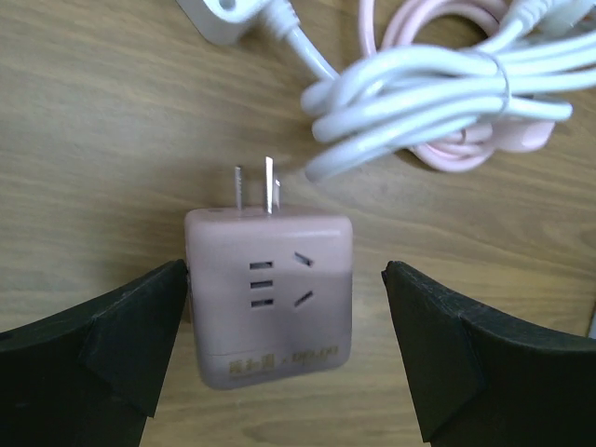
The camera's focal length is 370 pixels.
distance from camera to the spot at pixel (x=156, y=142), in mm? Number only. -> 152
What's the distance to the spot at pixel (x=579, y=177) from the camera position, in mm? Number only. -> 243
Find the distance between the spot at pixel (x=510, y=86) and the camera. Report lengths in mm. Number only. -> 132
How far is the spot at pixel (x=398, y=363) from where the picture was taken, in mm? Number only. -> 212
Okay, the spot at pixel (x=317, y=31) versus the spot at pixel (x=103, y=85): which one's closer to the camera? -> spot at pixel (x=103, y=85)
